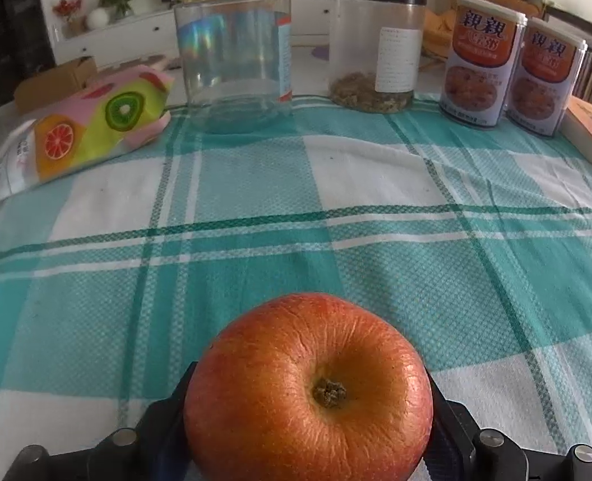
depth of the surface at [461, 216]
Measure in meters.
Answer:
0.189
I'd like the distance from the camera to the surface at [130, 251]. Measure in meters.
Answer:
0.175
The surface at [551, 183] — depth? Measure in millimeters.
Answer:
224
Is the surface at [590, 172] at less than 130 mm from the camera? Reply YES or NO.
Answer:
NO
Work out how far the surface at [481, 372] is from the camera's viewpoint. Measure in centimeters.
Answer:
12.3
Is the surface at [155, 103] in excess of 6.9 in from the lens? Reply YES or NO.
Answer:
YES
